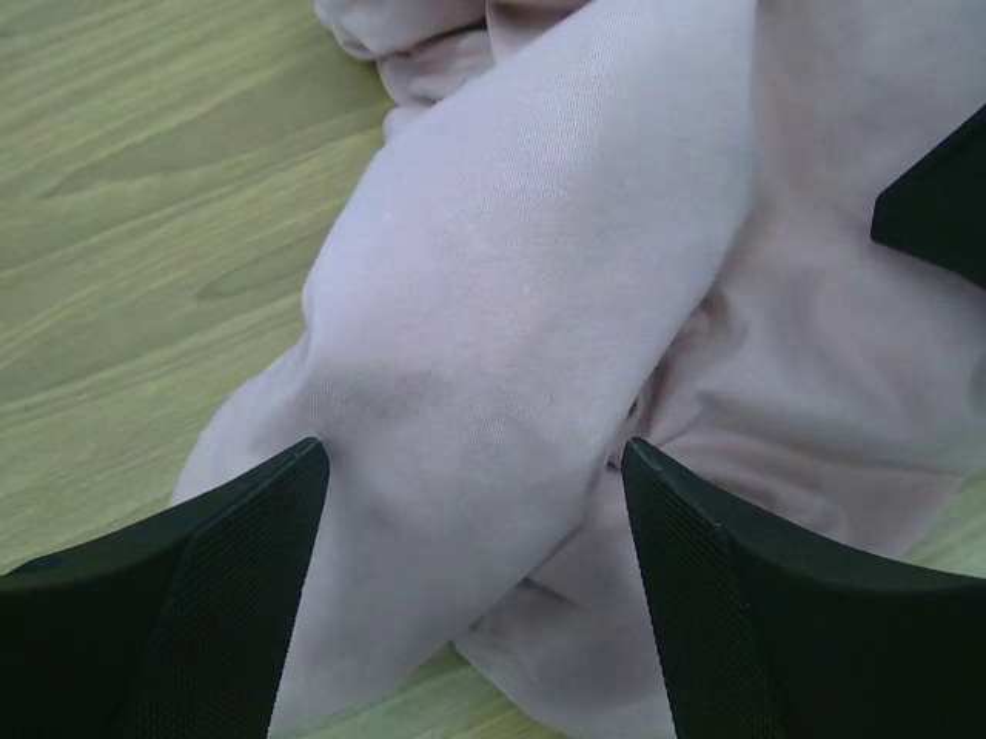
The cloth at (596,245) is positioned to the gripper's right.
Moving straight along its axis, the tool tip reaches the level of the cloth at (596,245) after 3.5 cm.
